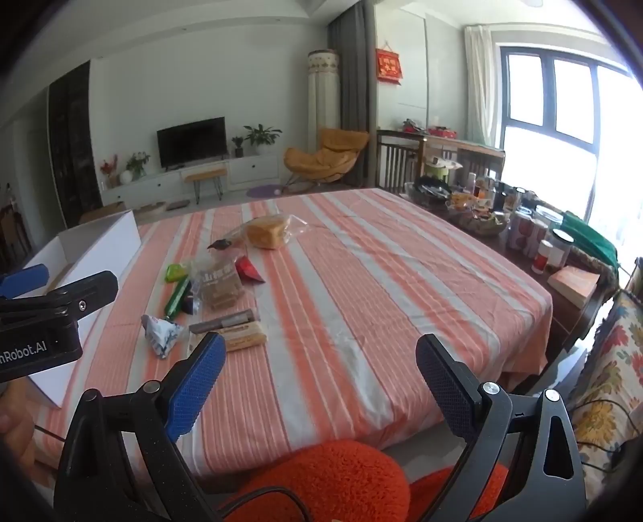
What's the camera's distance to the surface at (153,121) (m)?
About 2.12 m

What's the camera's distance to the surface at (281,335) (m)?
About 0.29 m

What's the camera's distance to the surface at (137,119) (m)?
About 2.02 m

